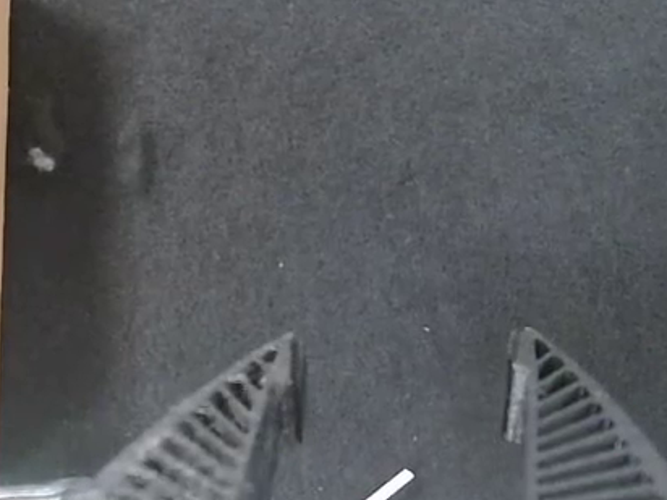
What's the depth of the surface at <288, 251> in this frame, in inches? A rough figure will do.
Maybe 8 inches.
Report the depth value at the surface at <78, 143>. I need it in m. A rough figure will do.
It's 0.23 meters away.
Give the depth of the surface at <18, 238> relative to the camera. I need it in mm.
The camera is 216 millimeters from the surface at <18, 238>.
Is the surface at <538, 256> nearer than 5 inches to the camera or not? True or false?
False
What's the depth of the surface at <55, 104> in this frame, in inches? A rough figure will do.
Somewhere near 9 inches.
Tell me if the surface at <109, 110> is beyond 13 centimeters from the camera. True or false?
True
